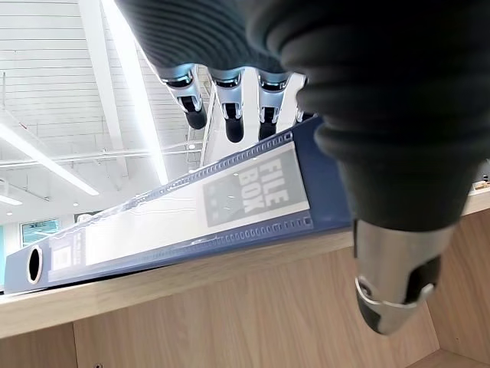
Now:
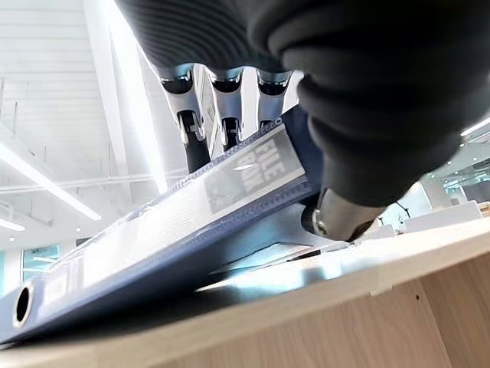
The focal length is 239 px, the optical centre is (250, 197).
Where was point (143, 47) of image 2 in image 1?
on the gripper
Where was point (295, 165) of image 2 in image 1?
moved
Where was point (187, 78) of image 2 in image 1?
on the gripper
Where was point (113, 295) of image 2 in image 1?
hidden
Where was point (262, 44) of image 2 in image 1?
on the gripper
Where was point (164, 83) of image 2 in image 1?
on the gripper
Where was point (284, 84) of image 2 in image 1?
on the gripper
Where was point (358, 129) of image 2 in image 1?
on the gripper
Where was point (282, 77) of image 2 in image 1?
on the gripper
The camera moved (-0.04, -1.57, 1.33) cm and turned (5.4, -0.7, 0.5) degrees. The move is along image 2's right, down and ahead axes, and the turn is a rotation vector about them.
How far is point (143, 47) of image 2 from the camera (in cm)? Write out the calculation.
In image 1: it moves with the camera, so can't triangulate
Depth ≈ 8.4 cm
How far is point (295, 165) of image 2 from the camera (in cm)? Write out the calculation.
In image 1: it moved, so can't triangulate
Depth ≈ 8.9 cm
